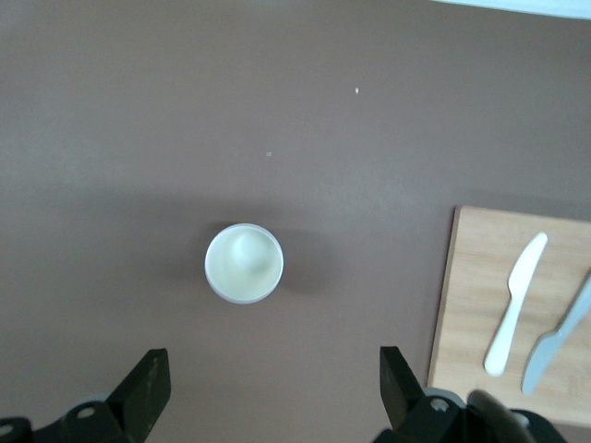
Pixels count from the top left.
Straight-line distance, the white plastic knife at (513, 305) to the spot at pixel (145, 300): four hundred thirty-three millimetres.
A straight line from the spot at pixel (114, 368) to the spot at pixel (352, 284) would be three hundred seven millimetres long.
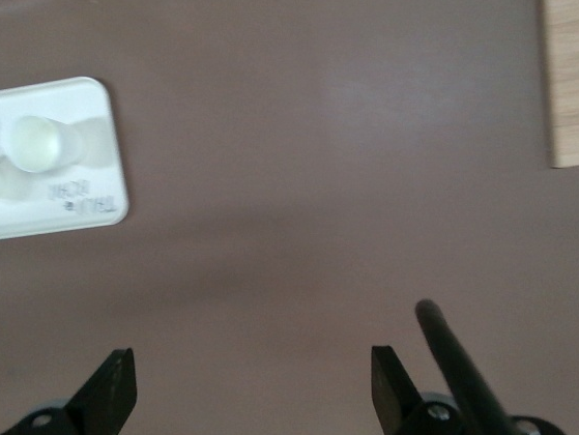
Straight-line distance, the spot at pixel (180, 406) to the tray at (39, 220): three hundred seventy-two millimetres.
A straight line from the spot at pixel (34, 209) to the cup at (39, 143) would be one hundred thirty-five millimetres long.
